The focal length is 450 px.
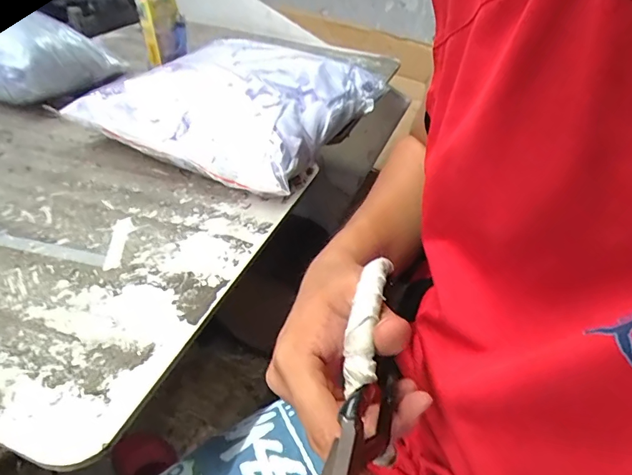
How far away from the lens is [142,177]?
1.644 ft

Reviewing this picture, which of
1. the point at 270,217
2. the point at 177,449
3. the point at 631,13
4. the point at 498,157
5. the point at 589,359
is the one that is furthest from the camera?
the point at 177,449

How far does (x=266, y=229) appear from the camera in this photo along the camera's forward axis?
0.44m

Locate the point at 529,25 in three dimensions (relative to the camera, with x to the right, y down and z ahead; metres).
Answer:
(0.102, -0.101, 0.216)

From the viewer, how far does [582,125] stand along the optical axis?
20.7 cm

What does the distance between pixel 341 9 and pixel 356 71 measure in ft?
1.90

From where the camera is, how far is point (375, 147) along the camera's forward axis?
1.05 meters

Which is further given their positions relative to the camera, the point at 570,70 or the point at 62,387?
the point at 62,387

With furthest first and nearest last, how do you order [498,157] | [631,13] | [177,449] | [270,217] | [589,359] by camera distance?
[177,449]
[270,217]
[498,157]
[589,359]
[631,13]

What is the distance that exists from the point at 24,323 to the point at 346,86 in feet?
1.55

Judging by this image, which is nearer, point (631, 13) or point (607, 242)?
point (631, 13)

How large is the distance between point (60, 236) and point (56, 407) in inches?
7.05

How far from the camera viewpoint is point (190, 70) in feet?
1.77

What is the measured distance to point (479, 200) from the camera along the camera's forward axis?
0.886 ft

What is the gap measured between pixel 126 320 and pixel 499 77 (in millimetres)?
301

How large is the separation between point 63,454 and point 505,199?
0.969ft

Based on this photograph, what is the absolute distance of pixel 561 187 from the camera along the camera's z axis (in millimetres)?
224

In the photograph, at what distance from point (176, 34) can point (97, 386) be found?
592mm

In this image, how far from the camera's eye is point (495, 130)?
0.24 m

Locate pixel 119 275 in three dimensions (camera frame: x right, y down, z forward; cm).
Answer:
(-16.5, 3.2, 38.0)

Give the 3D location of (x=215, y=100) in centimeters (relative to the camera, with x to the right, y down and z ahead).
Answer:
(-11.2, -15.3, 50.2)

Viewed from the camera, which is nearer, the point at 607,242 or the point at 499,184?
the point at 607,242

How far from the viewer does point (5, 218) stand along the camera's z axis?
1.399 feet
